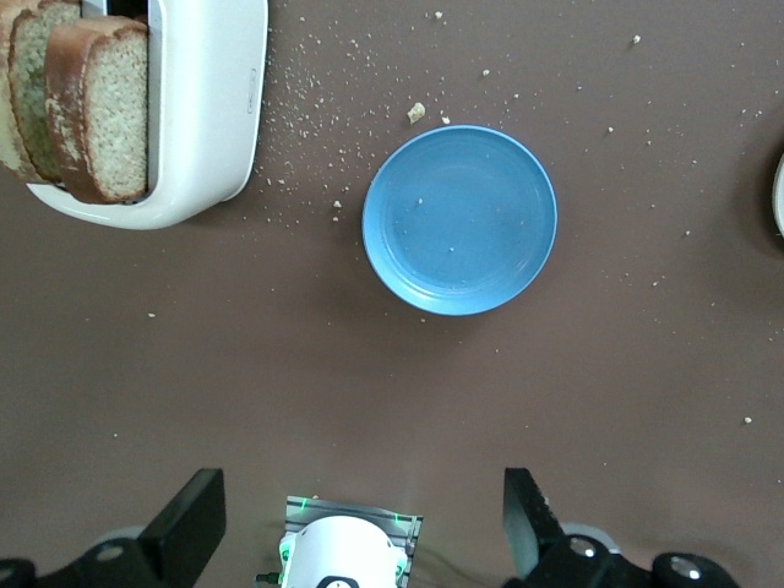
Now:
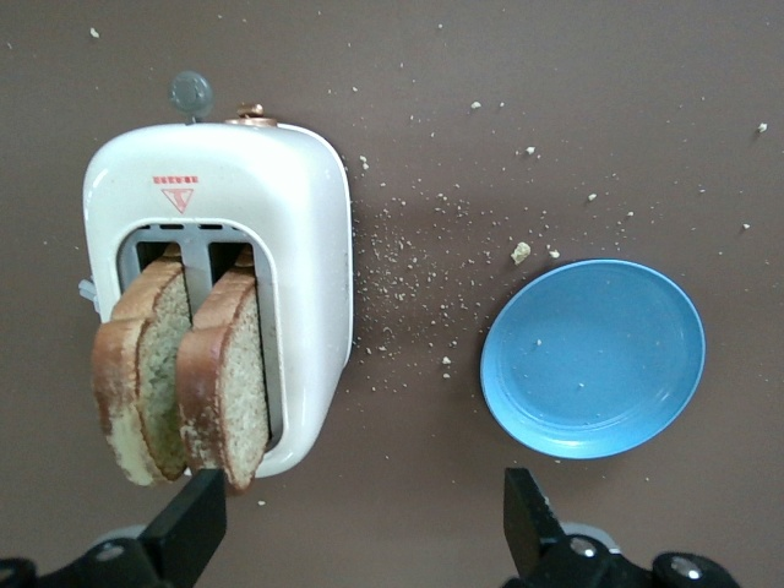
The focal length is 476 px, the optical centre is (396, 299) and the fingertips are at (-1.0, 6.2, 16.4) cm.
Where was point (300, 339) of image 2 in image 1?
[184, 97]
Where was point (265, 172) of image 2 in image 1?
out of view
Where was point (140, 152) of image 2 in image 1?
out of view
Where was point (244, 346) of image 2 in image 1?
[124, 74]
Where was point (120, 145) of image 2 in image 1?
out of view
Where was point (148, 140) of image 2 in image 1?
out of view
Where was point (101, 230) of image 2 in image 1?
out of view
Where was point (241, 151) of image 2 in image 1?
out of view
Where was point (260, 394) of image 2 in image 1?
[139, 140]
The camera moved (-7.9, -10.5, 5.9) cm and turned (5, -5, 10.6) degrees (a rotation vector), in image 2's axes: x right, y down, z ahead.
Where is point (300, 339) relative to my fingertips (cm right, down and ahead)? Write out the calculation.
Same point in image 1: (184, 97)
Lens distortion: small
With the camera's turn undone = (184, 97) rotated by (-5, 5, -10.6) degrees = (210, 186)
Disparity in y = 186 - 339 = -153 px
Pixels from centre = 186 - 299 = -113 px
Depth = (focal length · move down - pixels from centre · move ahead) / disparity = (476 · (-10.5) - (-113) · 5.9) / (-153) = (-4998 - (-666.7)) / (-153) = -4331.3 / (-153) = 28.3 cm
Right of the camera = (x - centre x) · depth / focal length = (300 - 396) · 28.3 / 476 = -5.7 cm
Down from the camera = (y - centre y) · depth / focal length = (339 - 299) · 28.3 / 476 = 2.4 cm
Offset = (right, down, depth) - fingertips = (-5.7, 2.4, 28.3) - (-1.0, 6.2, 16.4) = (-4.7, -3.8, 11.9) cm
Is that point where the fingertips would close? no
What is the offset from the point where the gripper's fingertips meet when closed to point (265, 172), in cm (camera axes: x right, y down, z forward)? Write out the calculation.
Same point in image 1: out of view, so can't triangulate
Depth ≈ 24.6 cm
Right of the camera = (x - centre x) · depth / focal length = (265 - 396) · 24.6 / 476 = -6.8 cm
Down from the camera = (y - centre y) · depth / focal length = (172 - 299) · 24.6 / 476 = -6.6 cm
Offset = (right, down, depth) - fingertips = (-6.8, -6.6, 24.6) - (-1.0, 6.2, 16.4) = (-5.8, -12.8, 8.2) cm
Is that point where the fingertips would close? no
